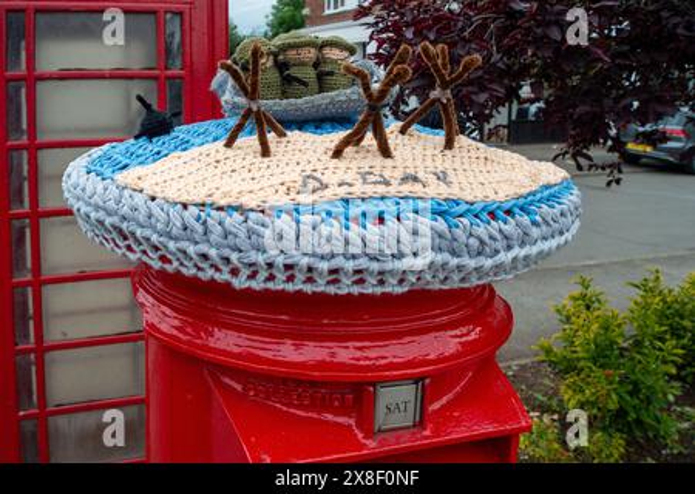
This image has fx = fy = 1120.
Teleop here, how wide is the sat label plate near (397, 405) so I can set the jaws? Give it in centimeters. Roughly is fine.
Best guess: 7 centimeters.

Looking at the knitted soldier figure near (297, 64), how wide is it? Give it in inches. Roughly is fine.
Something like 2 inches.

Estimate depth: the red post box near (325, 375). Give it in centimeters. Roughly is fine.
The camera is 127 centimeters from the red post box near (325, 375).

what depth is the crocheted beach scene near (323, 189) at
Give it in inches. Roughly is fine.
48 inches from the camera.

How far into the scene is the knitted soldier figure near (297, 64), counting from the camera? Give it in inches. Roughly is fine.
59 inches.

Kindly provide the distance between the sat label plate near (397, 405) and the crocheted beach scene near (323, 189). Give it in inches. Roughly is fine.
11 inches

